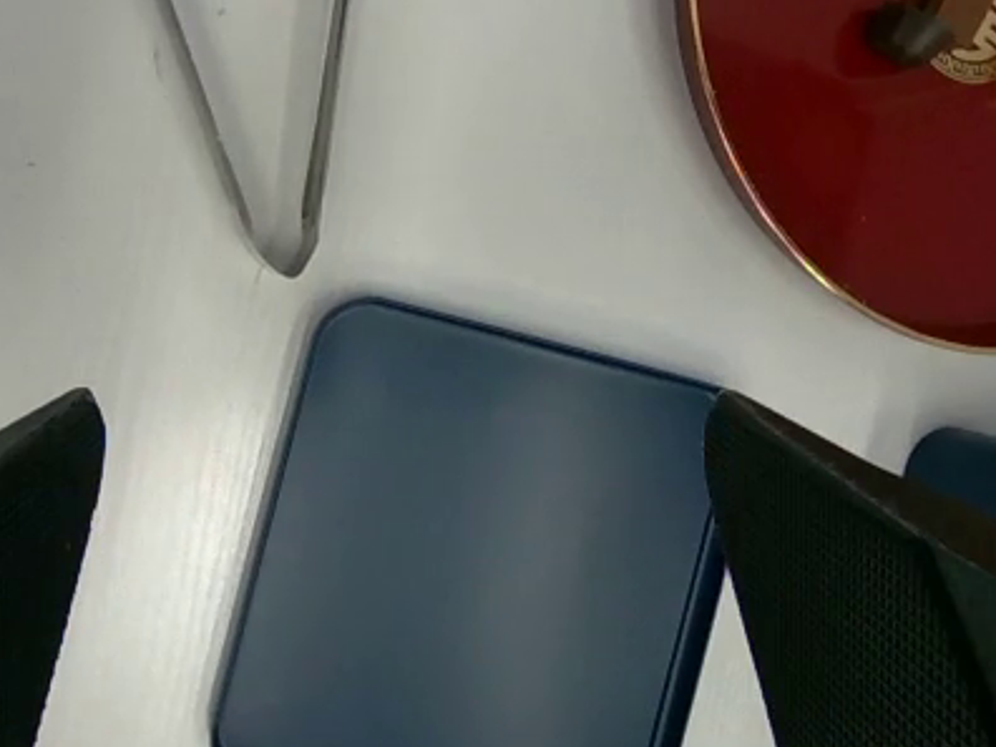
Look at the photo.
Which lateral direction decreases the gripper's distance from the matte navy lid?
Right.
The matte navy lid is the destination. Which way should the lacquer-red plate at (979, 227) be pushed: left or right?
Left.
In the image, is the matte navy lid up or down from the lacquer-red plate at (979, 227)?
Down.
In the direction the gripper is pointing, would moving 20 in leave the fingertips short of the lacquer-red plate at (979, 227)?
Nope.
